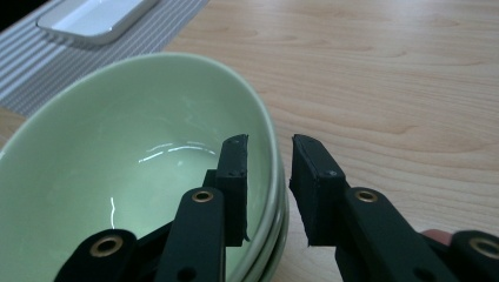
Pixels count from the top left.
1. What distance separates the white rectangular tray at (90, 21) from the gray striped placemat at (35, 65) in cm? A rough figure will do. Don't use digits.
Eleven centimetres.
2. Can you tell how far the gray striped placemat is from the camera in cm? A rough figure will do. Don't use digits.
Thirty-five centimetres.
